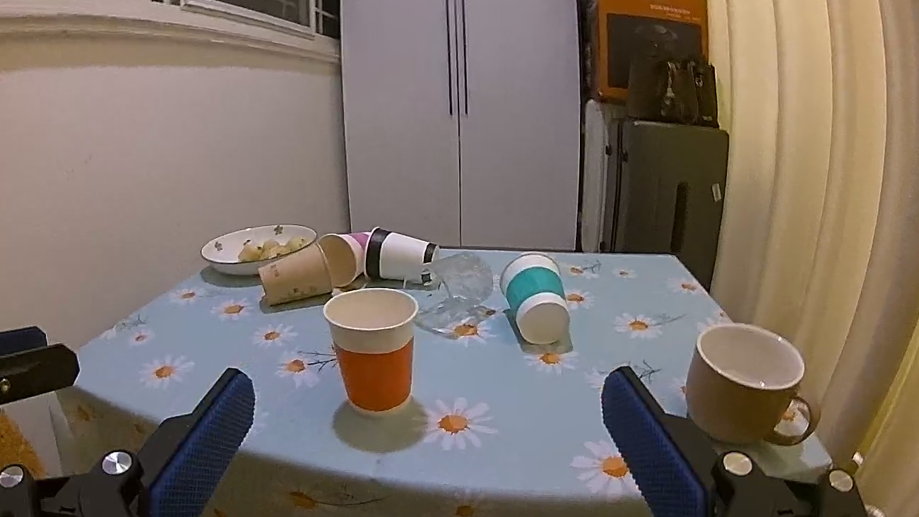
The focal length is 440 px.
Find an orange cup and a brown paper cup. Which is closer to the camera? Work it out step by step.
Orange cup: pixel (377, 370), depth ~ 32.0 cm
Brown paper cup: pixel (298, 274), depth ~ 53.9 cm
Compare the depths: 32.0 < 53.9
Answer: orange cup
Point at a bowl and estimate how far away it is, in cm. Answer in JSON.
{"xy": [232, 246], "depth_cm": 74.4}
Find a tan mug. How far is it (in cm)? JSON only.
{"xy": [766, 389], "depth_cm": 22.2}
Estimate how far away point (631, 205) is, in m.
1.240
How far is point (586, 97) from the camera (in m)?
1.601
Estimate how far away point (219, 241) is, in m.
0.735
